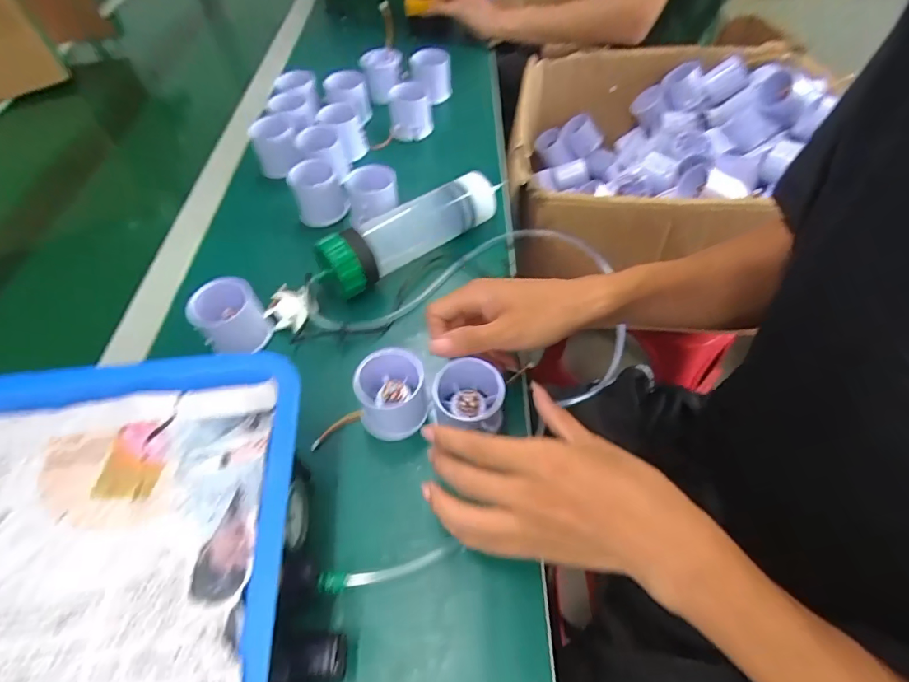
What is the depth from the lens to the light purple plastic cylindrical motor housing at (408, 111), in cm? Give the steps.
Opposite edges: (410, 80), (410, 142)
Actual span across the view ≈ 8.3 cm
Apparent span = 142 − 80 = 62 px
Focal length ≈ 460 px
Depth = focal length × actual span ÷ apparent span = 460 × 8.3 ÷ 62 = 61.6 cm
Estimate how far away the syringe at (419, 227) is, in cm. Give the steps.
Opposite edges: (321, 275), (502, 184)
Actual span across the view ≈ 20.7 cm
Apparent span = √((502 − 321)² + (275 − 184)²) = 203 px
Depth = focal length × actual span ÷ apparent span = 460 × 20.7 ÷ 203 = 46.9 cm
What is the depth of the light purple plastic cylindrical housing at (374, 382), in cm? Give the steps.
Opposite edges: (391, 347), (391, 441)
Actual span across the view ≈ 7.6 cm
Apparent span = 441 − 347 = 94 px
Depth = focal length × actual span ÷ apparent span = 460 × 7.6 ÷ 94 = 37.2 cm
